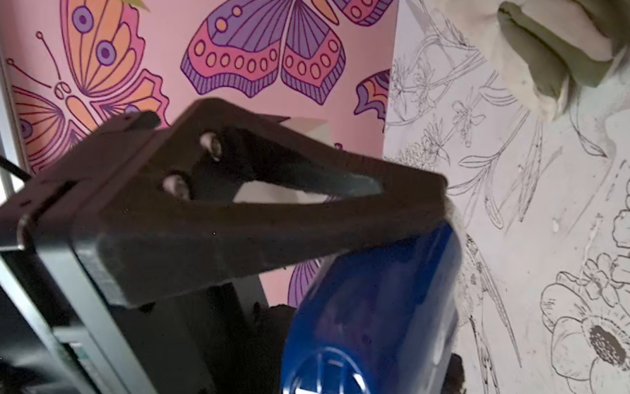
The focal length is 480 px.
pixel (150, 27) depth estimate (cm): 52.4
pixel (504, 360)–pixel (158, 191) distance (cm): 28.0
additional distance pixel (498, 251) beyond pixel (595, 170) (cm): 7.9
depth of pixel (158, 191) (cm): 10.9
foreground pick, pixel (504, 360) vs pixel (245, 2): pixel (504, 360)
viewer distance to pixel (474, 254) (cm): 34.8
